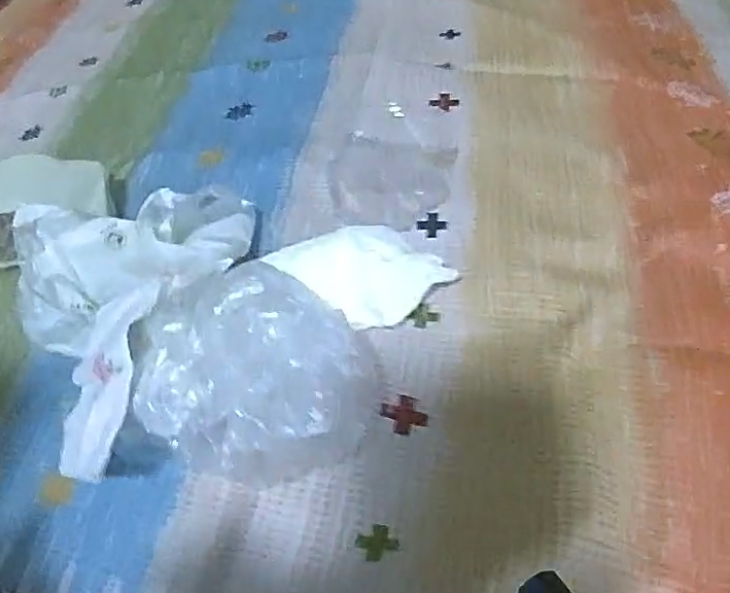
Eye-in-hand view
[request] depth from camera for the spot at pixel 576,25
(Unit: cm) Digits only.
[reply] 50
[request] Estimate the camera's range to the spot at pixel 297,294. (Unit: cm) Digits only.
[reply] 23
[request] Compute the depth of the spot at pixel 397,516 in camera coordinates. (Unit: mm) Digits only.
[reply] 232
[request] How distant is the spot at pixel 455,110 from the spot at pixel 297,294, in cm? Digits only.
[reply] 24
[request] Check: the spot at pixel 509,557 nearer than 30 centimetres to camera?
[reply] yes
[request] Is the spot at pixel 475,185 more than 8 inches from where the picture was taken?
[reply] yes
